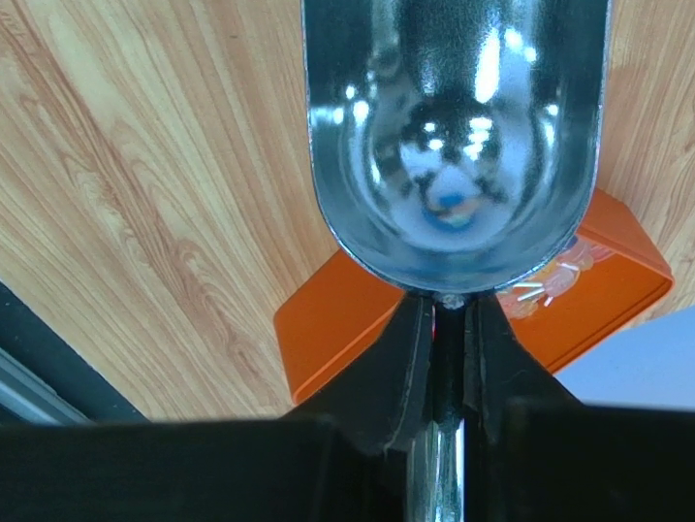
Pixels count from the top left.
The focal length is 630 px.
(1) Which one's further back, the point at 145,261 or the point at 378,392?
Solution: point at 145,261
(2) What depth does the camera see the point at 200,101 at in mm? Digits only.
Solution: 245
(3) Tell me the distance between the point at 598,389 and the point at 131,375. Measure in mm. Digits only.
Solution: 479
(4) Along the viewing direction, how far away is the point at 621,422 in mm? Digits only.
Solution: 32
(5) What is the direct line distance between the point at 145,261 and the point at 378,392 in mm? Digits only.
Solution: 250
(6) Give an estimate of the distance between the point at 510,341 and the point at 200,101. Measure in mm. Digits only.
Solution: 181
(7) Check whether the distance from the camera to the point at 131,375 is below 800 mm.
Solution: yes
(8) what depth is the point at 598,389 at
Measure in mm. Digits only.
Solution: 652
